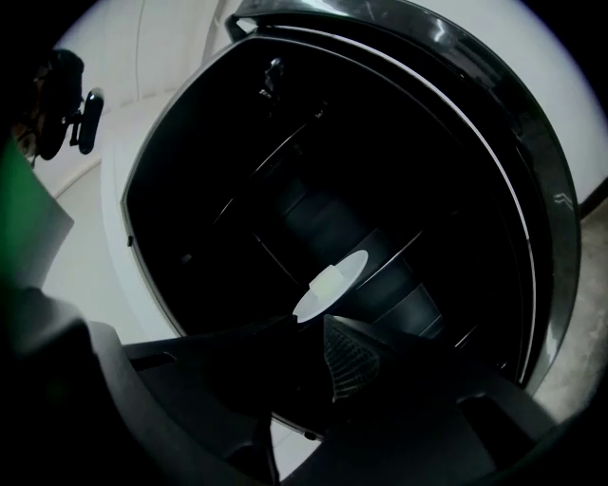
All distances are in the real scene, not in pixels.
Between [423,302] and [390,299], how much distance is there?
0.392 feet

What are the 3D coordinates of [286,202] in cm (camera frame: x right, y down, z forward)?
(-5.9, -12.6, 42.5)

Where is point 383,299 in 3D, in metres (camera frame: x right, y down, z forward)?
(0.238, 0.171, 0.392)

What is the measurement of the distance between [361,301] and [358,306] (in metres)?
0.02

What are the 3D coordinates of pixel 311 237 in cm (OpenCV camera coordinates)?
(1.6, -1.8, 42.2)

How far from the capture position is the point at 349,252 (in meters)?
0.40

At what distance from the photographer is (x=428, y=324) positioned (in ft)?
1.20

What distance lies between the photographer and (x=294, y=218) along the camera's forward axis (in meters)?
0.43

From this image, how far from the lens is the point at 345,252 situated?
40.6 cm

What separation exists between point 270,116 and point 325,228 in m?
0.30

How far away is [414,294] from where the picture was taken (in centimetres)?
37.0

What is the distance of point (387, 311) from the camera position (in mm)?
394

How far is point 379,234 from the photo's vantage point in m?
0.38

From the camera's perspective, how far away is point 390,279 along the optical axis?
0.38 meters

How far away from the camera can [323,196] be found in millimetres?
402
